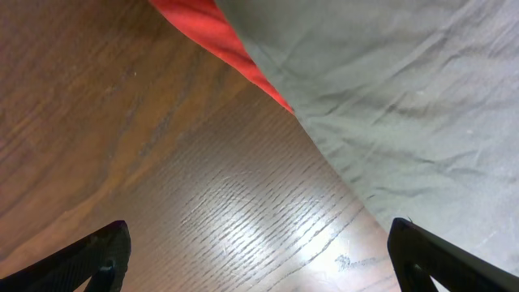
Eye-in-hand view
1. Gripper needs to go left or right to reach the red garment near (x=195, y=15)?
left
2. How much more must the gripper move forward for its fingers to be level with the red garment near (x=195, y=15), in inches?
5.2 in
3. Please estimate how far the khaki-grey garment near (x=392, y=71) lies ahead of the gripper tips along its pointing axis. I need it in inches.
5.0 in
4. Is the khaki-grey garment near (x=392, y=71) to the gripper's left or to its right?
right
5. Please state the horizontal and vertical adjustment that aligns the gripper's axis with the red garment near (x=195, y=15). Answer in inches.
left 1.7 in / up 3.0 in
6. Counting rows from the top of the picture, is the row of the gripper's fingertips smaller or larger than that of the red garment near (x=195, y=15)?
larger
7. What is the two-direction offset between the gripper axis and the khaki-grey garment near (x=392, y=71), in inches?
right 3.9 in / up 1.6 in
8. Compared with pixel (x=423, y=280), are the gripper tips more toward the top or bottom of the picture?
top
